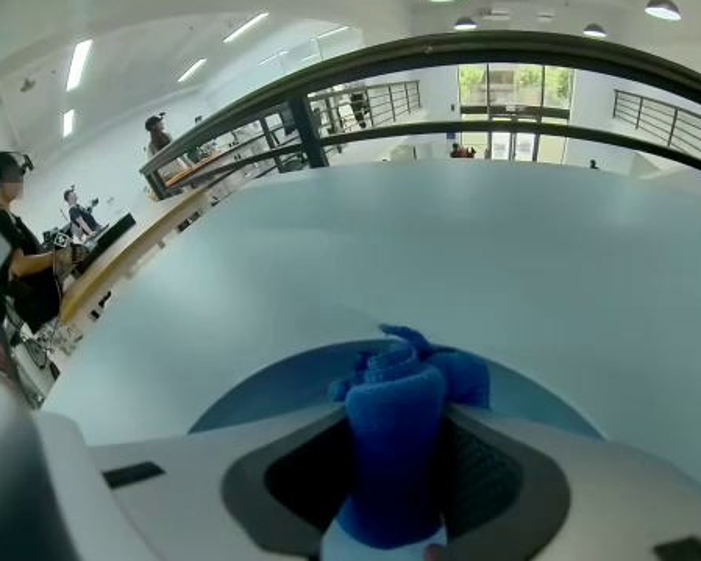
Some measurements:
Input: Give an estimate of the distance between the rolled blue cloth located at 395,433 and point 565,192. Answer in a sentence.
Output: In the real scene, the rolled blue cloth located at 395,433 and point 565,192 are separated by 39.0 centimetres, point to point.
Input: Give an estimate of the distance between point 525,427 and point 526,211. Answer in a sentence.
Output: In the real scene, point 525,427 and point 526,211 are separated by 27.6 centimetres, point to point.
Input: Give an estimate of the distance between point 224,274 and point 455,411. Answer in a sentence.
Output: In the real scene, point 224,274 and point 455,411 are separated by 32.5 centimetres, point to point.
Input: Give an estimate of the distance between point 227,233 and point 266,272. Answer in a sentence.
Output: In the real scene, point 227,233 and point 266,272 are separated by 20.3 centimetres, point to point.
Input: Tell me: point 455,411 or point 227,233, which is nearer the camera? Answer in a sentence.
Output: Comparing how far point 455,411 and point 227,233 are from the camera, the nearer is point 455,411.
